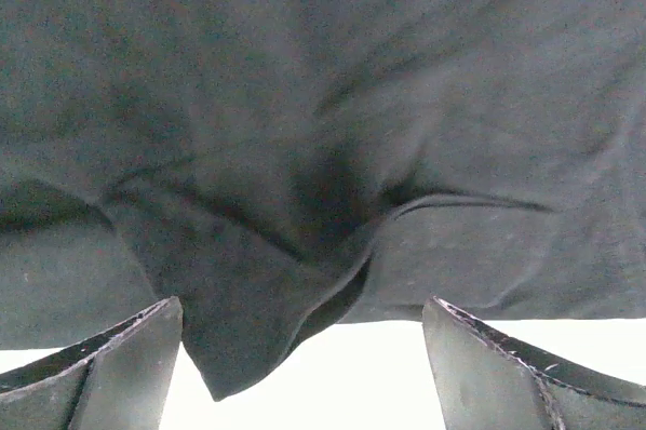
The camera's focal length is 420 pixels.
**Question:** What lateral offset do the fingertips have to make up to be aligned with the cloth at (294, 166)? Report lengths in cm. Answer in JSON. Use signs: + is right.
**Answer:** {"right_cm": -0.3}

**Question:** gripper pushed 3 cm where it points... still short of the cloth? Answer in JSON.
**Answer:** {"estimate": true}

